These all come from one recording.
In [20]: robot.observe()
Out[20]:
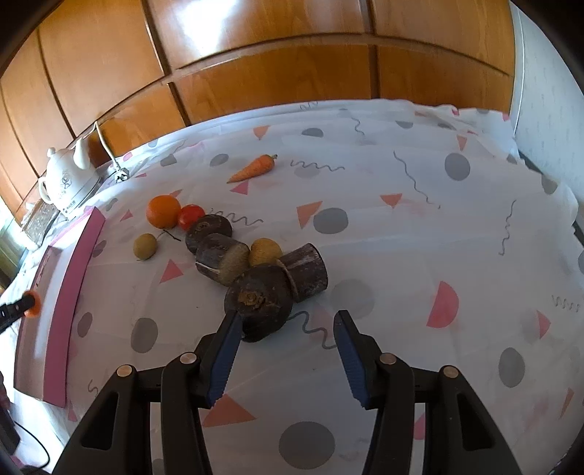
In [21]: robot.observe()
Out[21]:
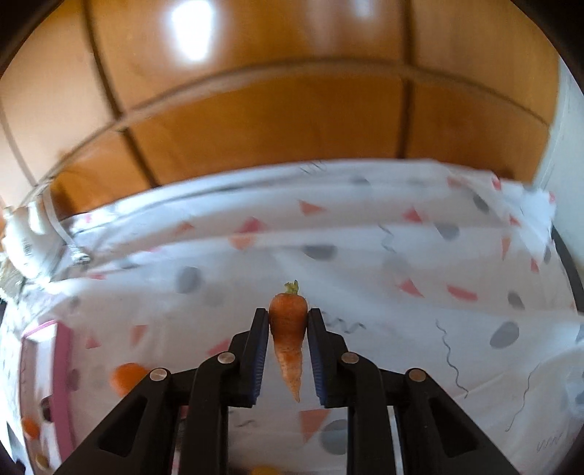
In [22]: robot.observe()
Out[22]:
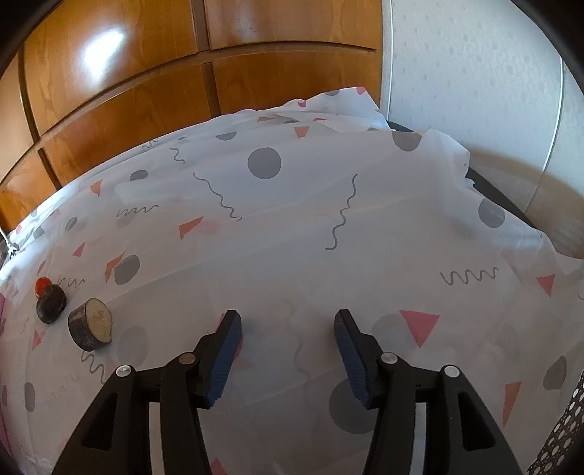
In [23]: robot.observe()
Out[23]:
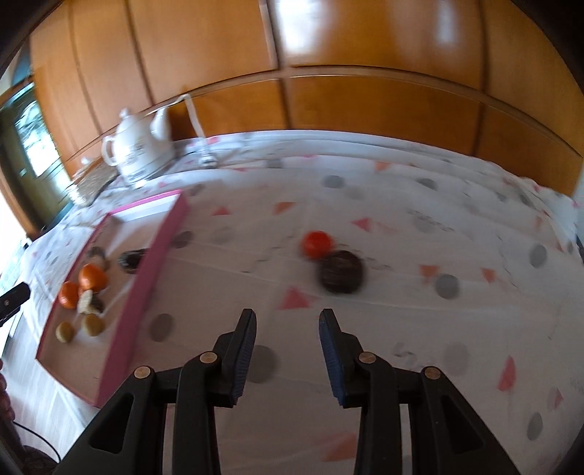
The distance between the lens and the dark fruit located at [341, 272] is 18.4 centimetres.
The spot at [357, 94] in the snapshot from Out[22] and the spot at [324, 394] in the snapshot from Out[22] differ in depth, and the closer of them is the spot at [324, 394] in the snapshot from Out[22].
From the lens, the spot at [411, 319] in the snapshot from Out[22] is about 11.6 centimetres away.
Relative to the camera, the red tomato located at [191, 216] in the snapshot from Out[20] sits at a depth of 20.4 centimetres.
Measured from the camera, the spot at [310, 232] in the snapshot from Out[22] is 16.7 centimetres away.
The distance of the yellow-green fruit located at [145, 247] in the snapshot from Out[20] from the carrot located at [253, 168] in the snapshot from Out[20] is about 15.1 centimetres.
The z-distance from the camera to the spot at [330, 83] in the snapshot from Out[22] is 36.3 centimetres.
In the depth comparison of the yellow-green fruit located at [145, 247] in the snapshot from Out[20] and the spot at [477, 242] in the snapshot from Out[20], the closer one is the spot at [477, 242] in the snapshot from Out[20].
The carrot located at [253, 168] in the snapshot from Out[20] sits 25.0 centimetres from the camera.
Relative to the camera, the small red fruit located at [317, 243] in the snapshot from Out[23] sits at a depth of 21.0 centimetres.
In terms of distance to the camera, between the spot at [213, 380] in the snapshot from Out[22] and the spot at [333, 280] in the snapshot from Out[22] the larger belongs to the spot at [333, 280] in the snapshot from Out[22].
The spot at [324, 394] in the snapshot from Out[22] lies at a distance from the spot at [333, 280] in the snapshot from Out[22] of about 7.0 centimetres.
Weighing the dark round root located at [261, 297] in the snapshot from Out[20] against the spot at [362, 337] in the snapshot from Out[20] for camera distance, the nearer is the spot at [362, 337] in the snapshot from Out[20].
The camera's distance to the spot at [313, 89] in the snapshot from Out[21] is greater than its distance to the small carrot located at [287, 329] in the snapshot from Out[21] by 9.3 centimetres.
